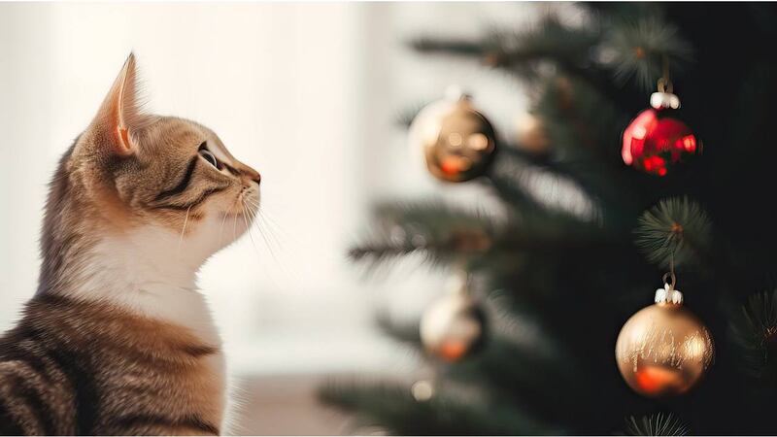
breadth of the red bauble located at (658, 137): 51 mm.
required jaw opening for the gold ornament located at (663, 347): 63 mm.
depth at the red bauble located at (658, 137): 711 mm.
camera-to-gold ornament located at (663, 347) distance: 653 mm.
